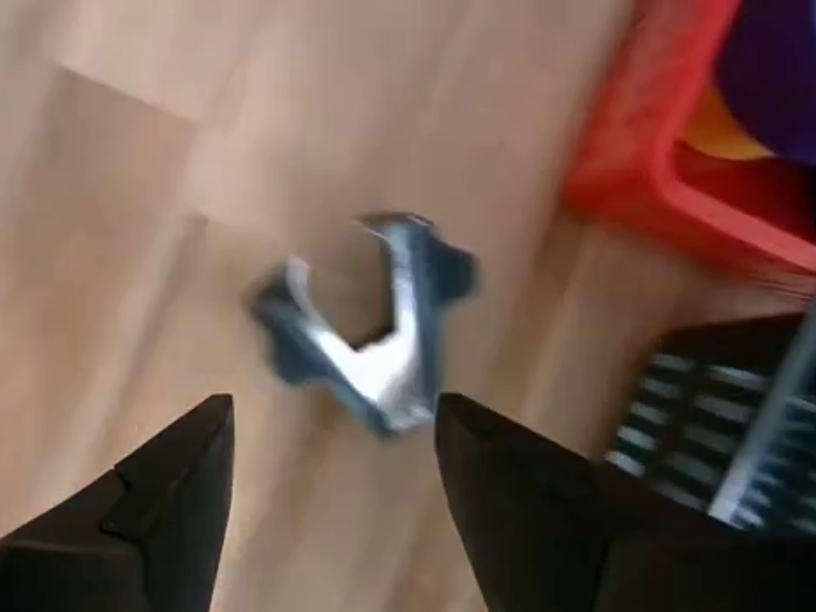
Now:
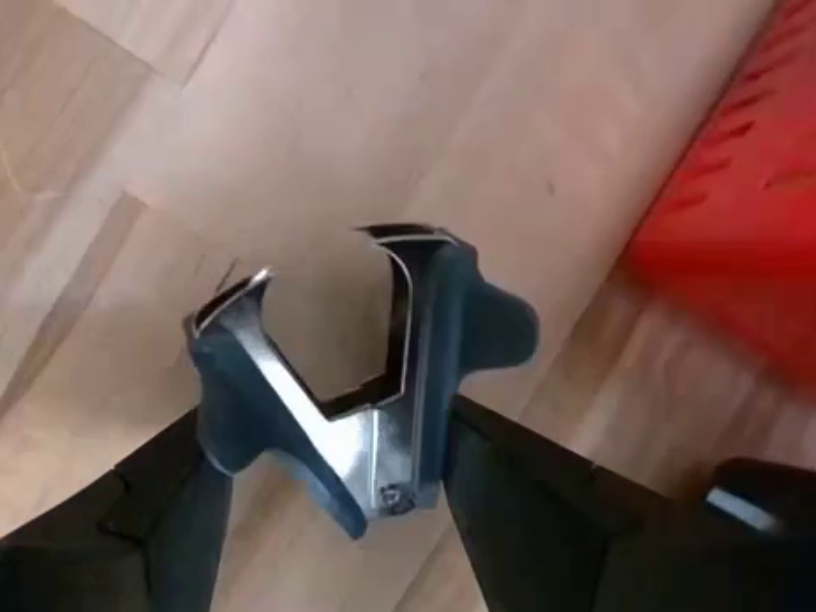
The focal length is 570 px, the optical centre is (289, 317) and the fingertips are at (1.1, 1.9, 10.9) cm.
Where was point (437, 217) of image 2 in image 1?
[417, 194]
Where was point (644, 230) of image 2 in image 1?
[571, 172]
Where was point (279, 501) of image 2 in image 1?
[333, 415]
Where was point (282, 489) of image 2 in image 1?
[334, 405]
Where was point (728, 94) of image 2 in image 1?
[617, 63]
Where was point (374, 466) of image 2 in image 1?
[392, 383]
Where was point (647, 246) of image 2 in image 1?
[573, 183]
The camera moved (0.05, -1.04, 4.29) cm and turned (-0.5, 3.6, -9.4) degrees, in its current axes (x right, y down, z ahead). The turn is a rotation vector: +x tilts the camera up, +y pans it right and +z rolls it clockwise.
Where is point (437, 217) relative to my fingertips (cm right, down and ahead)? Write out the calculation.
Same point in image 1: (417, 194)
Lens distortion: small
Corrected for the turn = (417, 194) rotated by (0.5, -3.6, 9.4) degrees = (399, 210)
Shift in x = 399 − 437 = -38 px
Pixels from centre = 399 − 289 = 110 px
Depth = (focal length × move right − pixels from centre × move ahead) ÷ shift = (570 × 0.05 − 110 × 4.29) ÷ (-38) = (28.5 − 471.9) ÷ (-38) = -443.4 ÷ (-38) = 11.7 cm
Right of the camera = (x − centre x) × depth ÷ focal length = (437 − 289) × 11.7 ÷ 570 = 3.0 cm
Down from the camera = (y − centre y) × depth ÷ focal length = (217 − 317) × 11.7 ÷ 570 = -2.1 cm
From the fingertips = (right, down, depth) − fingertips = (3.0, -2.1, 11.7) − (1.1, 1.9, 10.9) = (1.9, -4.0, 0.8) cm
Between the fingers? no
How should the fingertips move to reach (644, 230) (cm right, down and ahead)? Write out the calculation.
Same point in image 1: (571, 172)
Lens distortion: small
Corrected for the turn = (571, 172) rotated by (0.5, -3.6, 9.4) degrees = (548, 215)
Shift in x = 548 − 644 = -96 px
Pixels from centre = 548 − 289 = 259 px
Depth = (focal length × move right − pixels from centre × move ahead) ÷ shift = (570 × 0.05 − 259 × 4.29) ÷ (-96) = (28.5 − 1111.11) ÷ (-96) = -1082.61 ÷ (-96) = 11.3 cm
Right of the camera = (x − centre x) × depth ÷ focal length = (644 − 289) × 11.3 ÷ 570 = 7.0 cm
Down from the camera = (y − centre y) × depth ÷ focal length = (230 − 317) × 11.3 ÷ 570 = -1.7 cm
From the fingertips = (right, down, depth) − fingertips = (7.0, -1.7, 11.3) − (1.1, 1.9, 10.9) = (5.9, -3.6, 0.4) cm
Between the fingers? no
